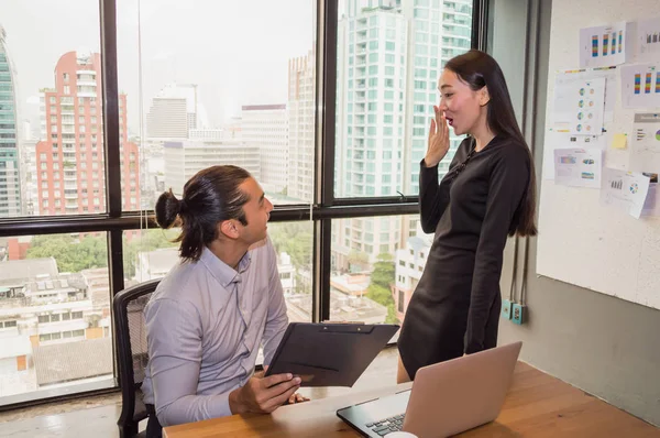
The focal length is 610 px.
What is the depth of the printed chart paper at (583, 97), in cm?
285.9
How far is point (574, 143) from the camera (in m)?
2.928
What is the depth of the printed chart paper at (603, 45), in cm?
268.9
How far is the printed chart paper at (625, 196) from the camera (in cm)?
261.3
